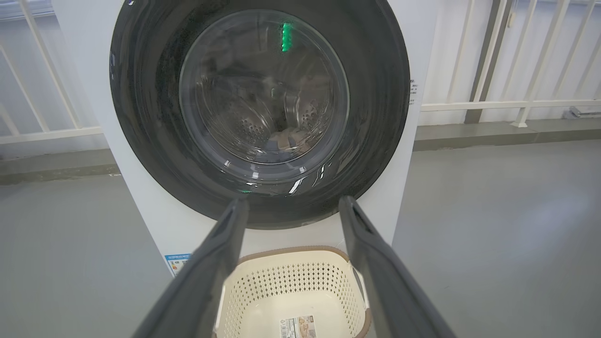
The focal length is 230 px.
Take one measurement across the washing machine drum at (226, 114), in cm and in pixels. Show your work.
Physical size ≈ 43.9 cm
Edges: (117, 114), (406, 114)
Apparent size = 406 - 117 = 289 px
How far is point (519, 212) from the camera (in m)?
0.759
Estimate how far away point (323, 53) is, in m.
0.359
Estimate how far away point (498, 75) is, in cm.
123.7
